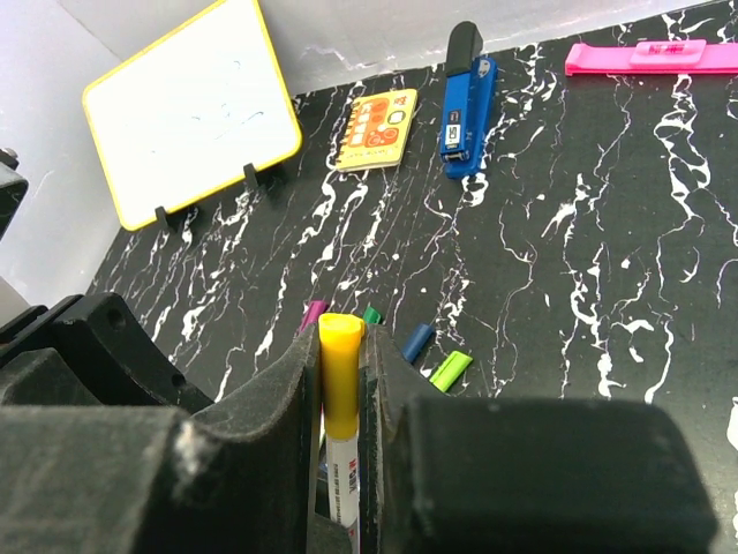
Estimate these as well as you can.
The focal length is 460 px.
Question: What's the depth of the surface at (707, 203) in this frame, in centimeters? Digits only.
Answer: 31.5

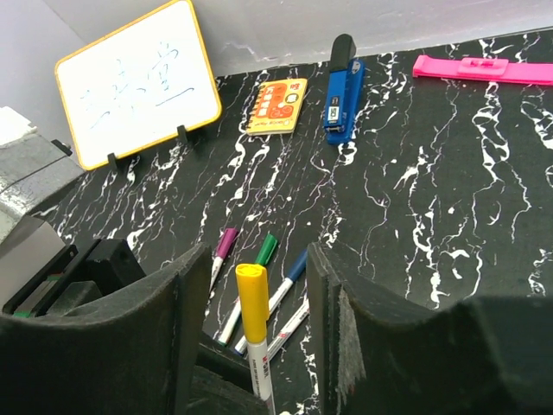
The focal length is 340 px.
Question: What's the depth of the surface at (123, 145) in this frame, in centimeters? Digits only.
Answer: 59.2

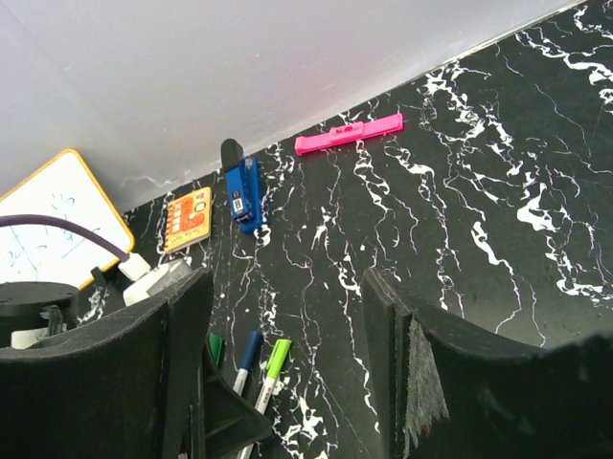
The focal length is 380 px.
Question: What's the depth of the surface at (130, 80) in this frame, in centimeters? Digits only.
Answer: 54.3

